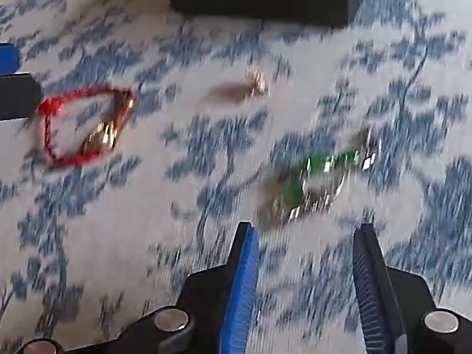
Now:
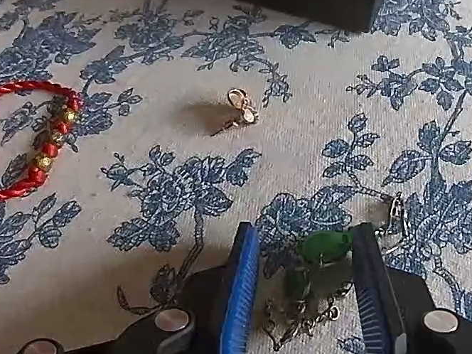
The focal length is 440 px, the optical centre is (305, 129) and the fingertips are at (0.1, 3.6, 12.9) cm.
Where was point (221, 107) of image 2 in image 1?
[242, 85]
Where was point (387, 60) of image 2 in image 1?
[364, 44]
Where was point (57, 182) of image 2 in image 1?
[123, 145]
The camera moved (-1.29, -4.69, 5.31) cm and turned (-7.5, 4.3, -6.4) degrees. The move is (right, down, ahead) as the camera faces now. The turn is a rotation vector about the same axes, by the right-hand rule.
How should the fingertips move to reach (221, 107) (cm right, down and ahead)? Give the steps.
In image 1: (242, 85)
Lens distortion: small
With the camera's turn undone = (242, 85) rotated by (7.5, -4.3, 6.4) degrees = (215, 16)
Shift in y = 16 - 107 = -91 px
Pixels from centre = 16 - 129 = -113 px
Depth = (focal length * move down - pixels from centre * move ahead) / shift = (440 * (-4.69) - (-113) * 5.31) / (-91) = (-2063.6 - (-600.03)) / (-91) = -1463.57 / (-91) = 16.1 cm
Right of the camera = (x - centre x) * depth / focal length = (221 - 305) * 16.1 / 440 = -3.1 cm
Down from the camera = (y - centre y) * depth / focal length = (107 - 129) * 16.1 / 440 = -0.8 cm
Offset = (right, down, depth) - fingertips = (-3.1, -0.8, 16.1) - (0.1, 3.6, 12.9) = (-3.2, -4.4, 3.2) cm
If I closed now, would that point be between the fingertips? no
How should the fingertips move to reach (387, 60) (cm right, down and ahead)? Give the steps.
In image 1: (364, 44)
Lens distortion: small
With the camera's turn undone = (364, 44) rotated by (7.5, -4.3, 6.4) degrees = (345, -11)
Shift in y = -11 - 60 = -71 px
Pixels from centre = -11 - 129 = -140 px
Depth = (focal length * move down - pixels from centre * move ahead) / shift = (440 * (-4.69) - (-140) * 5.31) / (-71) = (-2063.6 - (-743.4)) / (-71) = -1320.2 / (-71) = 18.6 cm
Right of the camera ~ 3.6 cm
Down from the camera ~ -3.0 cm
Offset = (right, down, depth) - fingertips = (3.6, -3.0, 18.6) - (0.1, 3.6, 12.9) = (3.5, -6.6, 5.7) cm
If I closed now, would that point be between the fingertips? no
